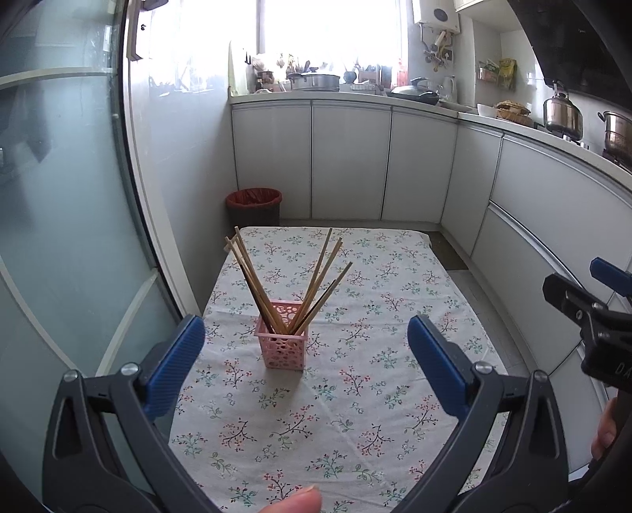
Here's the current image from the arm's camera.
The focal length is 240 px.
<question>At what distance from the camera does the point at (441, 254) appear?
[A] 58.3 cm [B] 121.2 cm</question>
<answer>[B]</answer>
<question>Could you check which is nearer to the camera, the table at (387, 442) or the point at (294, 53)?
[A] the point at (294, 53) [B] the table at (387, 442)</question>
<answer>[B]</answer>
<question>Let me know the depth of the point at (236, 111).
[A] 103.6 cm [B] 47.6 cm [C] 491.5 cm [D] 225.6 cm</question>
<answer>[A]</answer>
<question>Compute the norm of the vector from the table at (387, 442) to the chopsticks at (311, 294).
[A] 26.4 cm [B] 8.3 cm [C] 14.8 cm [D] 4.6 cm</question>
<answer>[A]</answer>
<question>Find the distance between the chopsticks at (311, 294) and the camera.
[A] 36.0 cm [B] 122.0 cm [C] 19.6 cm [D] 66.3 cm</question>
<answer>[A]</answer>
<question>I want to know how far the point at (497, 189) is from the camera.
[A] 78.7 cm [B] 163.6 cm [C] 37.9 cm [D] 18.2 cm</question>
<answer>[A]</answer>
